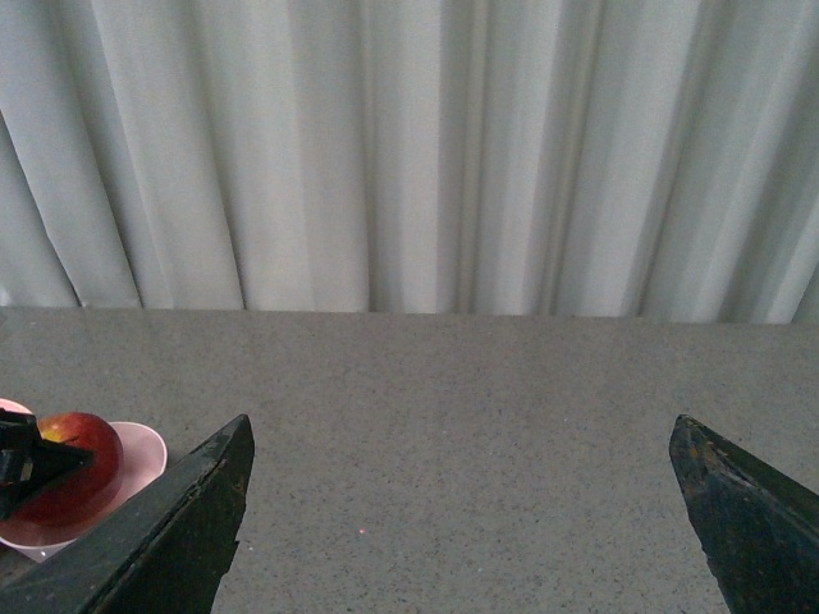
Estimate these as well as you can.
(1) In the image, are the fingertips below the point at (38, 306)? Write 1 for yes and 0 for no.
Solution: 1
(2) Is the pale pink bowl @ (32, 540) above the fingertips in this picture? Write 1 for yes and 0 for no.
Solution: 0
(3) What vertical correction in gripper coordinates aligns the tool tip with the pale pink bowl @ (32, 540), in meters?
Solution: 0.251 meters down
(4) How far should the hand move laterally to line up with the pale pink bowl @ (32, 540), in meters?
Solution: 0.277 meters to the left
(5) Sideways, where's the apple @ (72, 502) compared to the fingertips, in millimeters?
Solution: 247 millimeters to the left
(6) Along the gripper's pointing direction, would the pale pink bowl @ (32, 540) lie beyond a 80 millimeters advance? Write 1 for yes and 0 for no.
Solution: 1
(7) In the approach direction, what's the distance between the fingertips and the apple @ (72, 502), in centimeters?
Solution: About 16.5 centimeters
